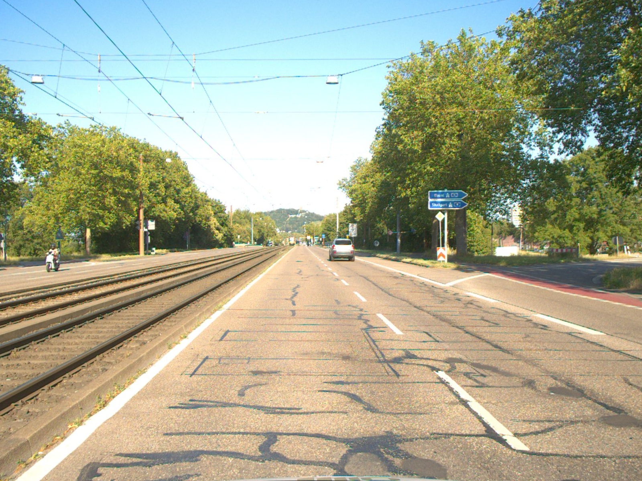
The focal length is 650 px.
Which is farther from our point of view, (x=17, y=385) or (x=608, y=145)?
(x=608, y=145)

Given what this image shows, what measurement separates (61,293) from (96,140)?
50777 mm

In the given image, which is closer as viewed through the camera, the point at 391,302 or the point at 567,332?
the point at 567,332

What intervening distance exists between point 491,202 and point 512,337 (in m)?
46.5

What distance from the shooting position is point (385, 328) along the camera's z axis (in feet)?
37.8

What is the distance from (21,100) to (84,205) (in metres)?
27.0

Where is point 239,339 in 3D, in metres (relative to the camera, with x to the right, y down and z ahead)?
(-1.28, 1.47, 10.11)

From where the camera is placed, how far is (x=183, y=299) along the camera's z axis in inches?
748

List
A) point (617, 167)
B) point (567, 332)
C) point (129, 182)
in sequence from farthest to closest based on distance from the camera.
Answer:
point (129, 182) > point (617, 167) > point (567, 332)

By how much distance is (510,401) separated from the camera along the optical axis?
634 cm

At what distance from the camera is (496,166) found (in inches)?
2109

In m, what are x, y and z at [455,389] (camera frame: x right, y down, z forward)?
(1.41, 1.49, 6.80)

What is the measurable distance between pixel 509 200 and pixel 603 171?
14855 millimetres

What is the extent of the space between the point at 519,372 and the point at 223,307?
831 cm

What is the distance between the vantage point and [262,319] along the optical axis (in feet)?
41.6

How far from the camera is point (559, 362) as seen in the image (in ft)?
27.4

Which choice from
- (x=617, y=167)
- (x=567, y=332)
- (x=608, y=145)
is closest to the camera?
(x=567, y=332)

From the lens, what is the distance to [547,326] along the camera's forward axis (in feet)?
39.4

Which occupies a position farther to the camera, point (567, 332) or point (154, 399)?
point (567, 332)

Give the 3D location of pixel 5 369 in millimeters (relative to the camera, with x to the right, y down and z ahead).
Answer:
(-4317, 1678, 8817)

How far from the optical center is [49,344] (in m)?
10.9

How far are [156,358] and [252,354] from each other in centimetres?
129

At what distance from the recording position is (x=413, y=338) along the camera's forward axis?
10338 mm
